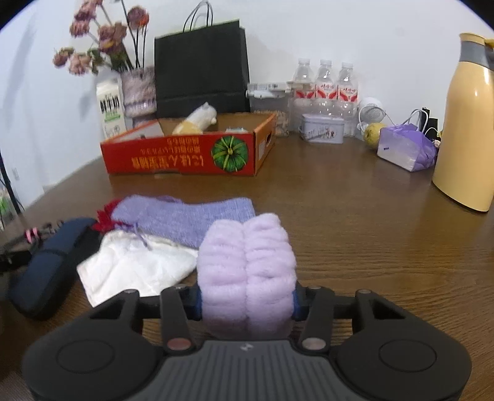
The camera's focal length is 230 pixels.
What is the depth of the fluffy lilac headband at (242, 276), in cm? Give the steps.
Physical size ≈ 4.7 cm
Endpoints: (197, 277), (296, 275)
Apparent size = √((296 − 197)² + (277 − 275)²) = 99 px
Depth = focal length × physical size ÷ apparent size = 230 × 4.7 ÷ 99 = 10.9 cm
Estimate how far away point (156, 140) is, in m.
0.346
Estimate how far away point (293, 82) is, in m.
0.444
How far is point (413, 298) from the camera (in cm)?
14.5
